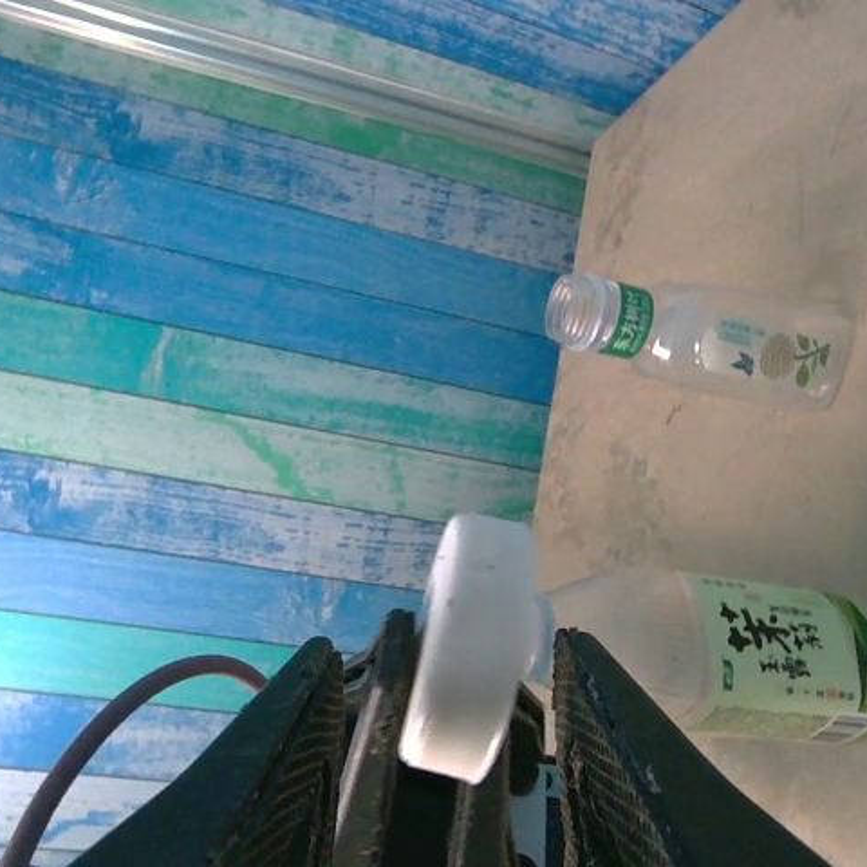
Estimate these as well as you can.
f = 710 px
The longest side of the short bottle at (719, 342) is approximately seventeen centimetres.
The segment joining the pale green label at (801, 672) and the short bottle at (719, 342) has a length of seventeen centimetres.
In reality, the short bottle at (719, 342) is five centimetres wide.
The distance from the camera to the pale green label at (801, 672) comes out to twenty-eight centimetres.
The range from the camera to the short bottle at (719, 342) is thirty-seven centimetres.
